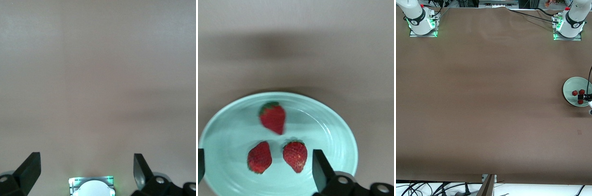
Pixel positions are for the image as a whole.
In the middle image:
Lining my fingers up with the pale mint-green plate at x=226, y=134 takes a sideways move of 4.7 cm to the left.
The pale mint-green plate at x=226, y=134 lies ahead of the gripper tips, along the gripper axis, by 7.6 cm.
